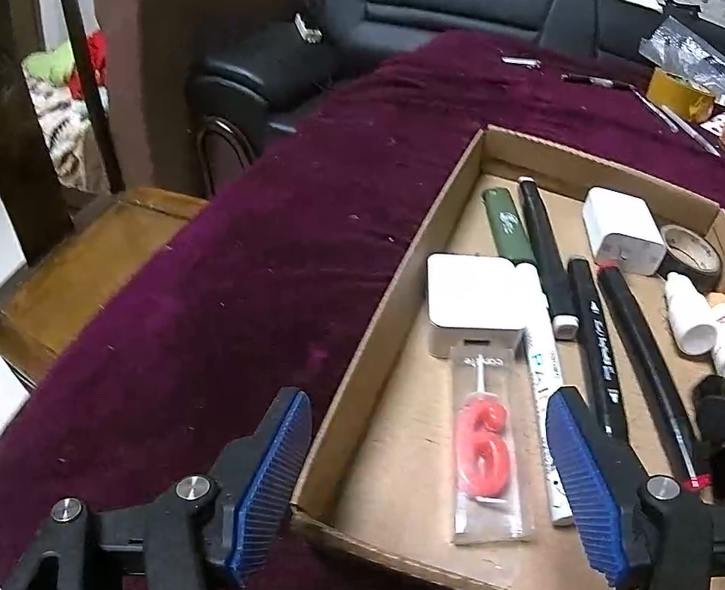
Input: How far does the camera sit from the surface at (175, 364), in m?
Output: The camera is 0.199 m from the surface at (175, 364).
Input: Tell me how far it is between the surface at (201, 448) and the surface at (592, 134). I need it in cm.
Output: Estimated: 45.7 cm.
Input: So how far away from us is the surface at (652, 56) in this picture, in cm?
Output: Around 108.9 cm.
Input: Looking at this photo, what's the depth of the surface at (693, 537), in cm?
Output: Its depth is about 5.4 cm.
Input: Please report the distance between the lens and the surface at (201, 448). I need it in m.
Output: The camera is 0.173 m from the surface at (201, 448).
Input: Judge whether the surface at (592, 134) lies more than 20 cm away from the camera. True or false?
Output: True.
